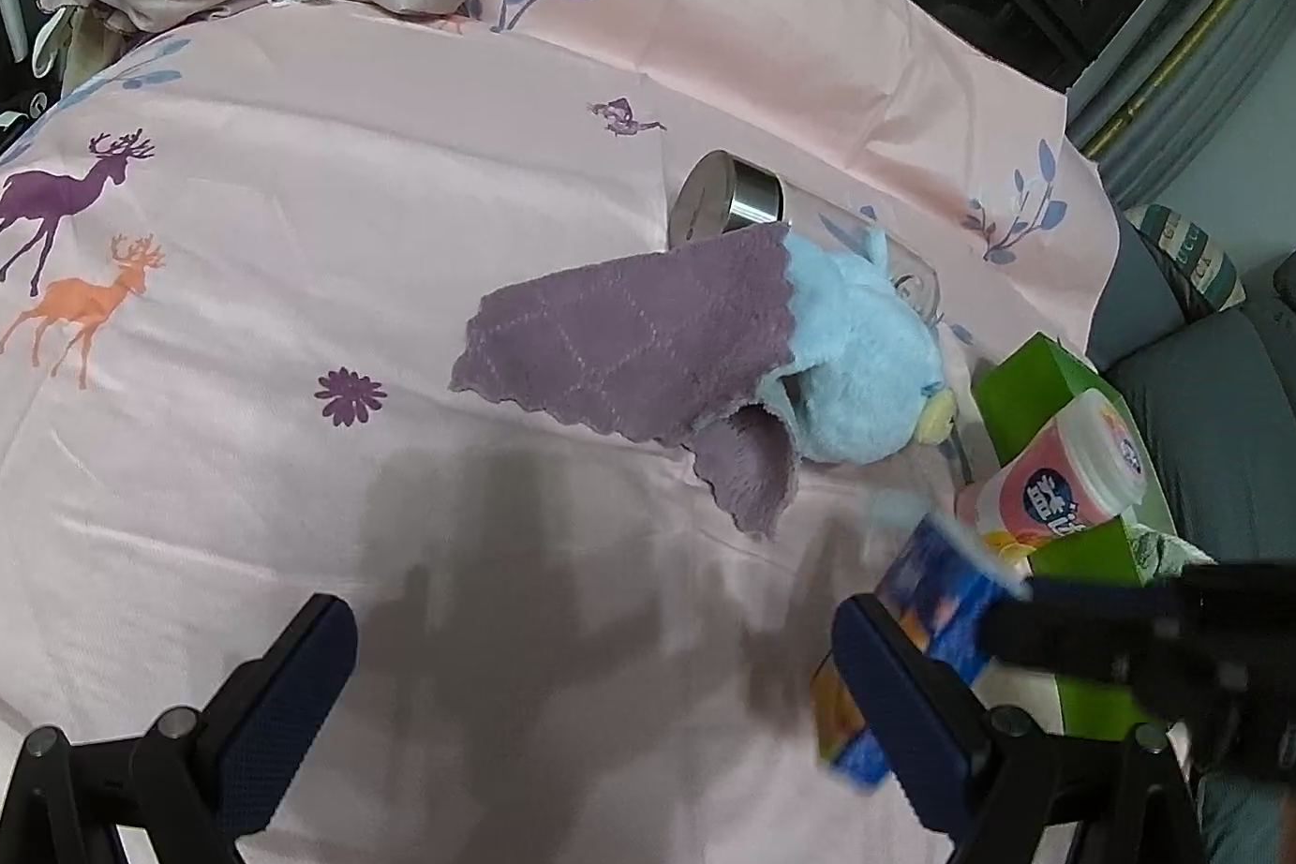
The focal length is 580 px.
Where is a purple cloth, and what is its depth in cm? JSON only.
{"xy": [644, 345], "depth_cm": 22.2}
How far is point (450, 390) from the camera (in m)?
0.199
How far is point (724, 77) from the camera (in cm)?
45.7
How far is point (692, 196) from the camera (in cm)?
27.9
